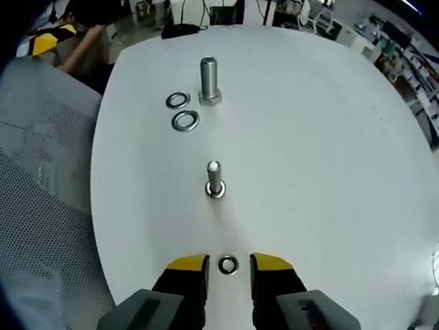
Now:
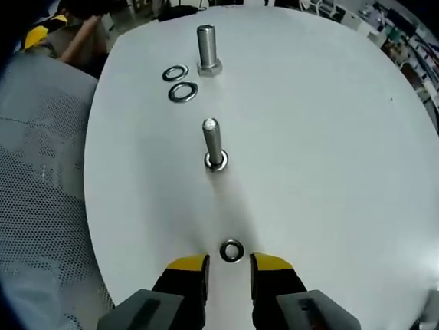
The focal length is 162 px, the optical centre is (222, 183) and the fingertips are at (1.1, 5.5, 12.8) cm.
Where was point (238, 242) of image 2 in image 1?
[234, 258]
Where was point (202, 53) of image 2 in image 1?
[204, 85]
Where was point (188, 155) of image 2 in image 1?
[188, 182]
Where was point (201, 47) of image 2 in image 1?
[204, 80]
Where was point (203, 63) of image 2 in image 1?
[204, 93]
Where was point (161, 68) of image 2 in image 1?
[164, 93]
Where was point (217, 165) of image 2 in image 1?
[216, 193]
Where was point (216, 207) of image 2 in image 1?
[214, 228]
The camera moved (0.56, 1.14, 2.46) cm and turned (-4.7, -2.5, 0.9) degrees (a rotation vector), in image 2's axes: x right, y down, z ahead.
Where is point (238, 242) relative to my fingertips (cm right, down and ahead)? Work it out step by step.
In image 1: (234, 258)
Lens distortion: small
Corrected for the turn = (234, 258) rotated by (4.7, 2.5, -0.9) degrees = (242, 242)
Disparity in x = 242 - 238 = 4 px, too small to triangulate
Depth: about 13.0 cm
Right of the camera: about 1.3 cm
Down from the camera: about 4.9 cm
From the fingertips = (right, down, depth) - fingertips = (1.3, 4.9, 13.0) - (1.1, 5.5, 12.8) = (0.2, -0.6, 0.2) cm
Between the fingers? yes
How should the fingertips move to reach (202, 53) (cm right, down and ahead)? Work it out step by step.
In image 1: (204, 85)
Lens distortion: too large to triangulate
Depth: about 14.1 cm
Right of the camera: about -2.3 cm
Down from the camera: about -14.9 cm
From the fingertips = (right, down, depth) - fingertips = (-2.3, -14.9, 14.1) - (1.1, 5.5, 12.8) = (-3.4, -20.4, 1.3) cm
Between the fingers? no
